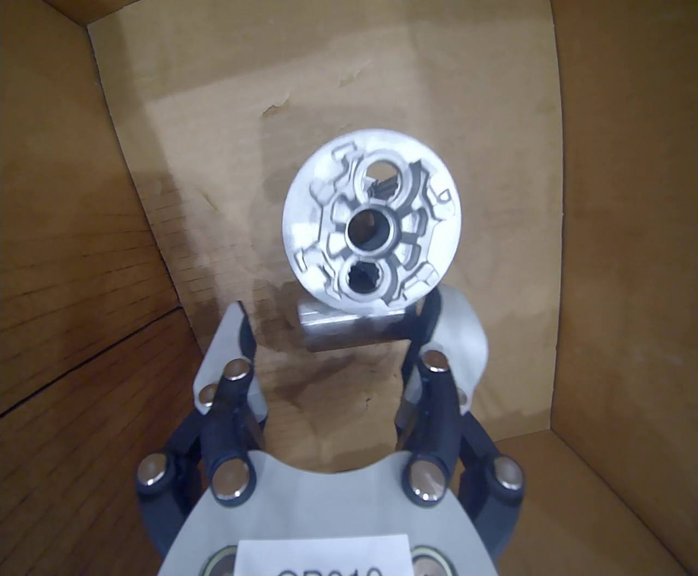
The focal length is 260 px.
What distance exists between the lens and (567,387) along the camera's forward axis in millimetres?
155

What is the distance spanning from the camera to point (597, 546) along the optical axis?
0.360 feet

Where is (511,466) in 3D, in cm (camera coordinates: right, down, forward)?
(4.4, 4.8, 6.7)

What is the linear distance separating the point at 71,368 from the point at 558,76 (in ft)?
0.76

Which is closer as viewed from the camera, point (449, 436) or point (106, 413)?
point (449, 436)

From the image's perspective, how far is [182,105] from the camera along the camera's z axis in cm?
11.4

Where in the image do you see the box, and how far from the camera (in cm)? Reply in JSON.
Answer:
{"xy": [66, 219], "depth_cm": 8.7}

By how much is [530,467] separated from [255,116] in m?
0.25

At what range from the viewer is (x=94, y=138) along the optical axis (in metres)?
0.10

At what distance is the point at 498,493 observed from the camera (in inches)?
2.39

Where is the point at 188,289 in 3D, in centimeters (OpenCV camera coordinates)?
(-8.4, 0.2, 14.0)

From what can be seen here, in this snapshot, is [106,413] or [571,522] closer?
[106,413]

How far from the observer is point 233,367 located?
0.269ft

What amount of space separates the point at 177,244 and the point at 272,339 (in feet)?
0.23

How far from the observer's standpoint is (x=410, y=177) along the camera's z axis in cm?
7.6

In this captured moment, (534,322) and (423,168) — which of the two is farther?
(534,322)

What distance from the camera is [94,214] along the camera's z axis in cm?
10.0

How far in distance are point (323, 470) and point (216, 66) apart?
238 mm
